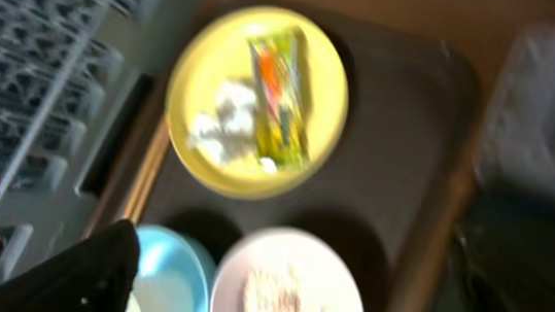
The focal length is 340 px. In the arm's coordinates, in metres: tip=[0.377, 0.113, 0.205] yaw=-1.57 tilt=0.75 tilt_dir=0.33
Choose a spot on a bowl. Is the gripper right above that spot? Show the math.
Bowl: at (274, 248)
Spot straight below the gripper: (357, 228)
Error right in the image ≈ -0.071 m
Error up in the image ≈ -0.017 m
Image right, in the arm's axes = (cos(yaw), sin(yaw)) = (cos(-1.57), sin(-1.57)) = (0.001, -1.000)
Image up, in the arm's axes = (-sin(yaw), cos(yaw)) = (1.000, 0.001)
Move = error right × image right + error up × image up = -0.071 × (0.001, -1.000) + (-0.017) × (1.000, 0.001) = (-0.017, 0.071) m
Goal = tip + move = (0.377, 0.113) + (-0.017, 0.071) = (0.360, 0.184) m
Distance to move = √((-0.017)² + 0.071²) = 0.073 m
Lined up (within 0.02 m)? 0.073 ≥ 0.02, so no
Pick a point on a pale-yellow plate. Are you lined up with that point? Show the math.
Pale-yellow plate: at (214, 60)
Spot straight below the gripper: (357, 228)
Error right in the image ≈ -0.142 m
Error up in the image ≈ 0.173 m
Image right, in the arm's axes = (cos(yaw), sin(yaw)) = (cos(-1.57), sin(-1.57)) = (0.001, -1.000)
Image up, in the arm's axes = (-sin(yaw), cos(yaw)) = (1.000, 0.001)
Move = error right × image right + error up × image up = -0.142 × (0.001, -1.000) + 0.173 × (1.000, 0.001) = (0.173, 0.142) m
Goal = tip + move = (0.377, 0.113) + (0.173, 0.142) = (0.550, 0.255) m
Distance to move = √(0.173² + 0.142²) = 0.224 m
Lined up (within 0.02 m)? 0.224 ≥ 0.02, so no
